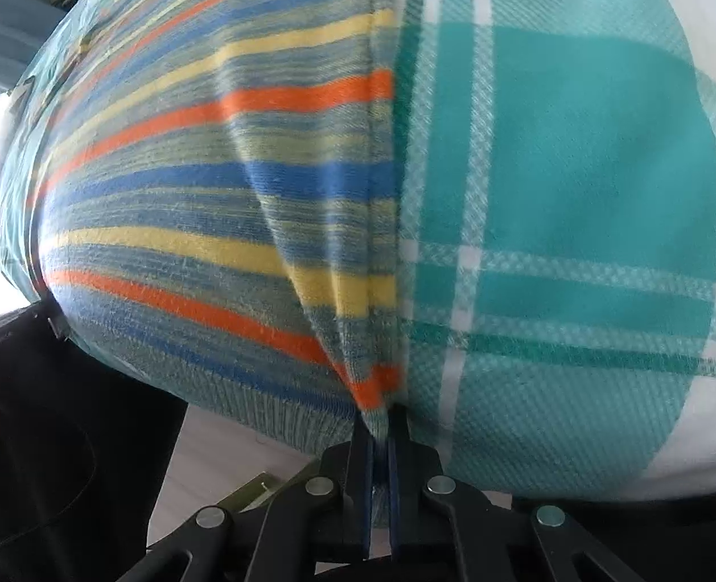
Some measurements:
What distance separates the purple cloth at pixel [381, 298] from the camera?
not in frame
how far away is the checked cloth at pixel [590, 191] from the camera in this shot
0.075 m
